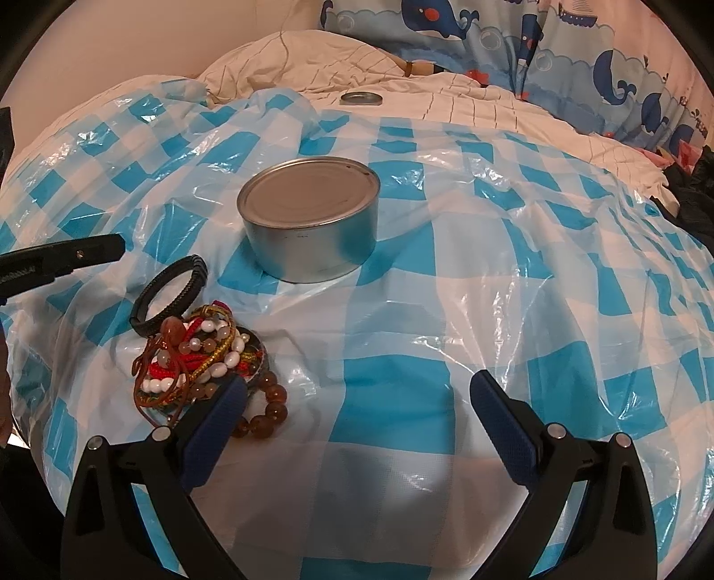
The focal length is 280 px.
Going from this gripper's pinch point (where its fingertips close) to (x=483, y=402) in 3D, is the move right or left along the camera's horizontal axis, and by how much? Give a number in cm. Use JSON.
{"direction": "right", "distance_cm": 4.7}

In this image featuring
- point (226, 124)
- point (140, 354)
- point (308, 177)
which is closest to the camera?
point (140, 354)

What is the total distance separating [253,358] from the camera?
142mm

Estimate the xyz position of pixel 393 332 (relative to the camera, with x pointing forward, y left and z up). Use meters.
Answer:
(0.148, -0.019, -0.018)

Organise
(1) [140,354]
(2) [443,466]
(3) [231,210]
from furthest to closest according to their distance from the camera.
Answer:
(3) [231,210] → (1) [140,354] → (2) [443,466]

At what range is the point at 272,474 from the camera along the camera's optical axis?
99 mm

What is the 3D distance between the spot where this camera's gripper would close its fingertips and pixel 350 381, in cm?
1.6

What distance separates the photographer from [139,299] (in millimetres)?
173

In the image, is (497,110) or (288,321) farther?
(497,110)

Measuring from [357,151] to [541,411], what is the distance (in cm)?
30.7

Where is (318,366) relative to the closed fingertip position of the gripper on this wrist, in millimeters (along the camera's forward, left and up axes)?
(17, 23, 0)

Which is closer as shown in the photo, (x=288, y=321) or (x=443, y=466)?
(x=443, y=466)

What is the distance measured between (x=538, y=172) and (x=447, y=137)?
15.1cm

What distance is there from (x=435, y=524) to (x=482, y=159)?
354 mm

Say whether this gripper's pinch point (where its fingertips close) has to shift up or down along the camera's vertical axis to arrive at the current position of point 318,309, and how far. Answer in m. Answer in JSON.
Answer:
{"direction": "up", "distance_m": 0.030}

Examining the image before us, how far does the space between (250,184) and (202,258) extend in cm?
6.9

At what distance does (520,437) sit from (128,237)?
35.7 centimetres

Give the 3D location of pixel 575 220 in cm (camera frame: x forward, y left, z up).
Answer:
(23.1, -24.6, 9.0)

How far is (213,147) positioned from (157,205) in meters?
0.095

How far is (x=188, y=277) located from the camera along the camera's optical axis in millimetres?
190

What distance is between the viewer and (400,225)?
0.219 metres

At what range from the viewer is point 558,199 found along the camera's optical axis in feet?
0.868

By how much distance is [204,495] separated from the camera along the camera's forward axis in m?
0.087

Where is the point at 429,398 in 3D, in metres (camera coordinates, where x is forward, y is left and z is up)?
(0.129, -0.035, -0.049)

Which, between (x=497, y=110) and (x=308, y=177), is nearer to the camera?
(x=308, y=177)

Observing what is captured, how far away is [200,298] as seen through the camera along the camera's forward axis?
17.7cm

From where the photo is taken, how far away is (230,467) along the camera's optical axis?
0.328 ft
